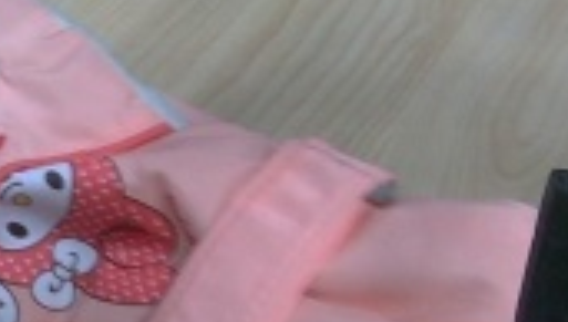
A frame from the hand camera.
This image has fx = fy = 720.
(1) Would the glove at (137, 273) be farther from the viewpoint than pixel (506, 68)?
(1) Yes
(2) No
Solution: 2
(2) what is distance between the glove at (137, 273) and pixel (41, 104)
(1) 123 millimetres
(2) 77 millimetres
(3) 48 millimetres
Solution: 3
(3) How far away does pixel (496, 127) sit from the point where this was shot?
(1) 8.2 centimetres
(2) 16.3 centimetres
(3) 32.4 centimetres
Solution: 3
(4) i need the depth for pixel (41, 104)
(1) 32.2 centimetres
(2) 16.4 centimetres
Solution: 2
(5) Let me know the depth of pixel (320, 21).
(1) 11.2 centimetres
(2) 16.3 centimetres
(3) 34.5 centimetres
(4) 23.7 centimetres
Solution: 3
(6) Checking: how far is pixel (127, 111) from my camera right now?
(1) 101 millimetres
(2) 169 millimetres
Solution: 2
